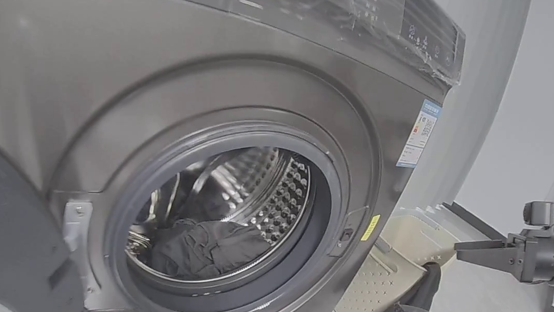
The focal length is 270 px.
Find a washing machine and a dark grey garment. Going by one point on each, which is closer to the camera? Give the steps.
Washing machine: at (217, 83), depth ~ 22.9 cm
Dark grey garment: at (193, 249), depth ~ 50.2 cm
Comparison: 22.9 < 50.2
Answer: washing machine
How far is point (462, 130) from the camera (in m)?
1.64
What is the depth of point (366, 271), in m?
0.75
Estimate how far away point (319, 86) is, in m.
0.27
